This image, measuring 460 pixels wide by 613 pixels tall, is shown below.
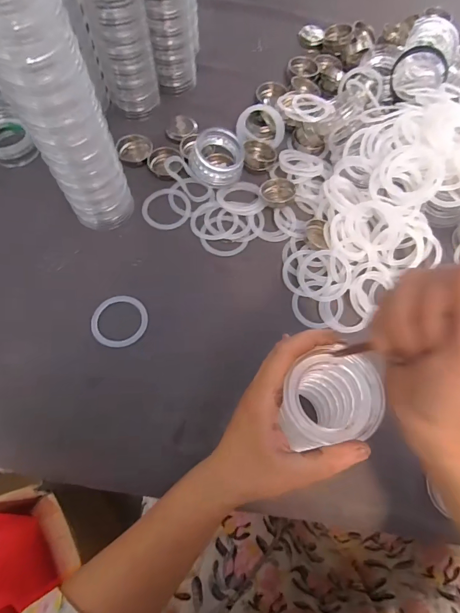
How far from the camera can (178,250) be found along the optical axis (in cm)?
45.4

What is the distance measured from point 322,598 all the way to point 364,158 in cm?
54.3

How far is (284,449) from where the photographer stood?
0.242 m

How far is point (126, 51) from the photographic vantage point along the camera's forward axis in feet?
1.536

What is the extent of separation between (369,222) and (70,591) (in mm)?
463

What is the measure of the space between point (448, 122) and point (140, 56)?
0.377m

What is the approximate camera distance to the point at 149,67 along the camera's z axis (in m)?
0.495

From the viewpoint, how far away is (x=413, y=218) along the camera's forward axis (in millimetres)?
422

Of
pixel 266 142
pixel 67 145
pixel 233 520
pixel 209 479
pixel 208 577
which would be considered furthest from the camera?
pixel 266 142

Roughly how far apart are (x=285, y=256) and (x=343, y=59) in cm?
36.5

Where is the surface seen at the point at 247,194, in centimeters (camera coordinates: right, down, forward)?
(2.3, -14.4, 48.0)

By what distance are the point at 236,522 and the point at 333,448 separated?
0.294 meters

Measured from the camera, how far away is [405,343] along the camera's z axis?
0.593 feet

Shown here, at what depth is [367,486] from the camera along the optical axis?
0.359 meters

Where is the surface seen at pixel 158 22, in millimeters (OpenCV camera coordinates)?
(-88, -355, 482)

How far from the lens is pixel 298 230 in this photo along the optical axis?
461 mm

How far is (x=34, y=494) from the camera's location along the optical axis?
2.165ft

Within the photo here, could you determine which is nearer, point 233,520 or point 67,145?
point 67,145

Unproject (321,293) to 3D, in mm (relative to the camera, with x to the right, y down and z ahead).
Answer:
(105, -16, 425)

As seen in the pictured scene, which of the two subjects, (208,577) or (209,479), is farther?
(208,577)

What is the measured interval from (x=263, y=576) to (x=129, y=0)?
667mm

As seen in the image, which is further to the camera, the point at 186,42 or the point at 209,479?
the point at 186,42

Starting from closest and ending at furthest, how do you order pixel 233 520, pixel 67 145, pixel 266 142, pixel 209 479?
pixel 209 479 < pixel 67 145 < pixel 233 520 < pixel 266 142
